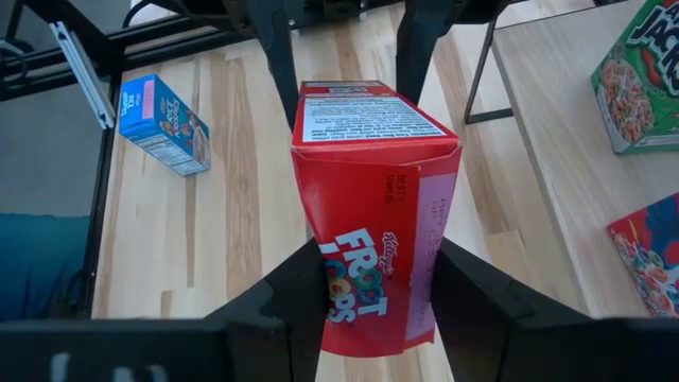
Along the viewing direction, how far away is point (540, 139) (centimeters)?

Approximately 26.0 cm.

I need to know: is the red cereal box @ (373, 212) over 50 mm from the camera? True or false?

True

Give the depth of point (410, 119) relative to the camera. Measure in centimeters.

It's 9.6 cm away.

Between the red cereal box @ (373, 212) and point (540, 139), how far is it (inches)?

The distance is about 9.2 in.

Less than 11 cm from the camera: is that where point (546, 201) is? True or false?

False

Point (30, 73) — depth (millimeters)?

Somewhere near 593 mm.

